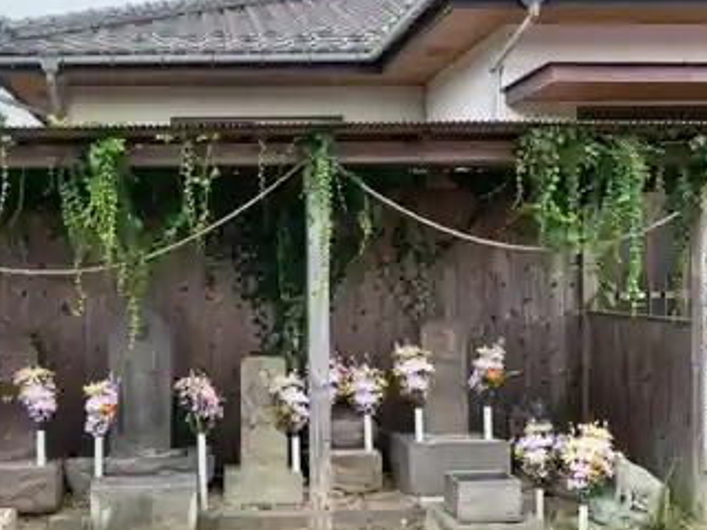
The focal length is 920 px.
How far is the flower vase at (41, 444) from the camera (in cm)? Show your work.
Opposite edges: (40, 427), (41, 466)
Actual size across the view ≈ 27.5 cm
Apparent size = √((41 - 40)² + (466 - 427)²) = 39 px
Depth = focal length × actual size / apparent size = 920 × 27.5 / 39 = 648.7 cm
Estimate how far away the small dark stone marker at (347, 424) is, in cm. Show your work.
Opposite edges: (346, 405), (346, 449)
Actual size across the view ≈ 33.0 cm
Apparent size = 449 - 405 = 44 px
Depth = focal length × actual size / apparent size = 920 × 33.0 / 44 = 690.0 cm
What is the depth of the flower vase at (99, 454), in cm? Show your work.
Opposite edges: (98, 434), (98, 478)
Actual size across the view ≈ 30.6 cm
Apparent size = 478 - 434 = 44 px
Depth = focal length × actual size / apparent size = 920 × 30.6 / 44 = 639.8 cm
